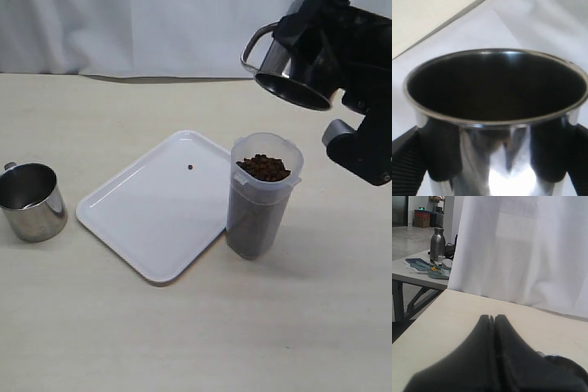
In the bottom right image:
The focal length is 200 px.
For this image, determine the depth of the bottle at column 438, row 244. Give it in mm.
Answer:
1149 millimeters
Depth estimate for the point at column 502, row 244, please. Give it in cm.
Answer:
68.3 centimeters
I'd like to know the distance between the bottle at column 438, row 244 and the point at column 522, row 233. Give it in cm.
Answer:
64.0 centimeters
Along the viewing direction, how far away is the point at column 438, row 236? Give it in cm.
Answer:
114.7 centimeters
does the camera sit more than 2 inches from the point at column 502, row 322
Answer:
yes
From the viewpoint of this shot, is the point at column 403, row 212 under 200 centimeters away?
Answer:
no
